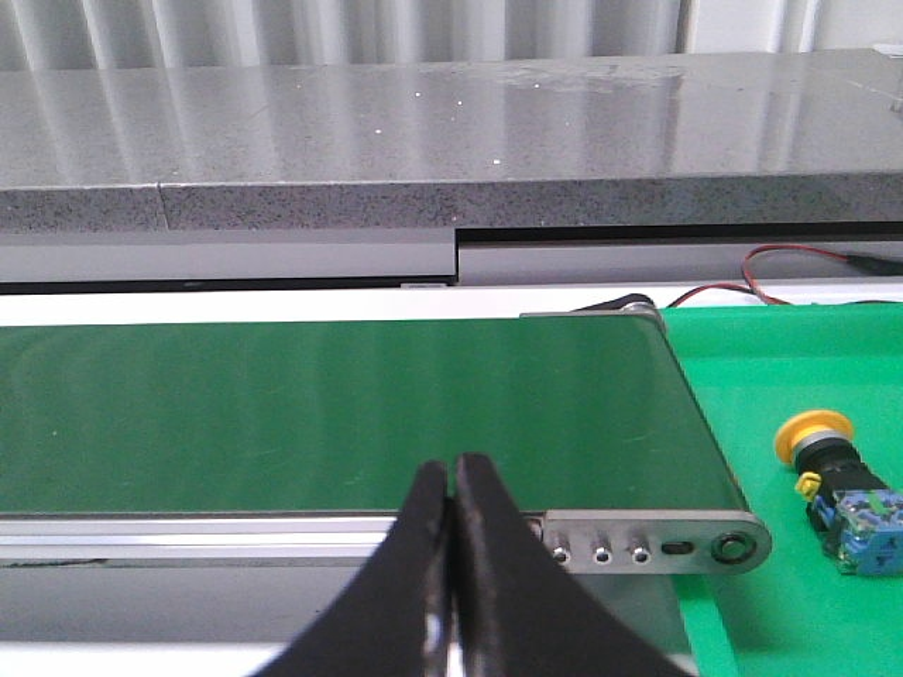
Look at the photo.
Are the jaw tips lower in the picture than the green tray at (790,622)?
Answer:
no
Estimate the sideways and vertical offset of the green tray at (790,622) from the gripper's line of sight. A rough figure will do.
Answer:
14 cm to the right, then 15 cm down
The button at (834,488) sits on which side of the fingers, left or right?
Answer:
right
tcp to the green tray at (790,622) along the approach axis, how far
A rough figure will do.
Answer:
13 cm
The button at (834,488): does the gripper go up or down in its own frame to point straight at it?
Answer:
down
